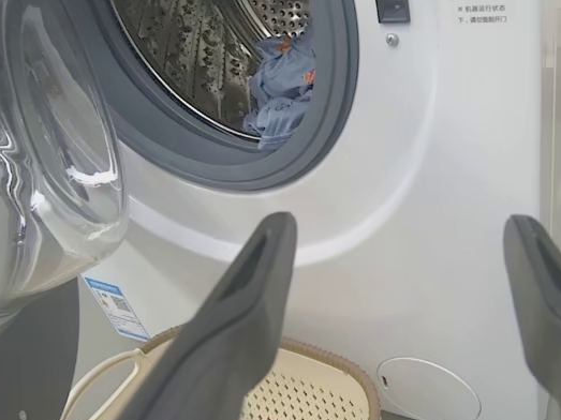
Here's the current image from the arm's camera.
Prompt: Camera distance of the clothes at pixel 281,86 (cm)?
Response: 53

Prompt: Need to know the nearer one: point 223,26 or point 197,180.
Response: point 197,180

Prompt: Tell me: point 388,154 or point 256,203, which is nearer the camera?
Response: point 388,154

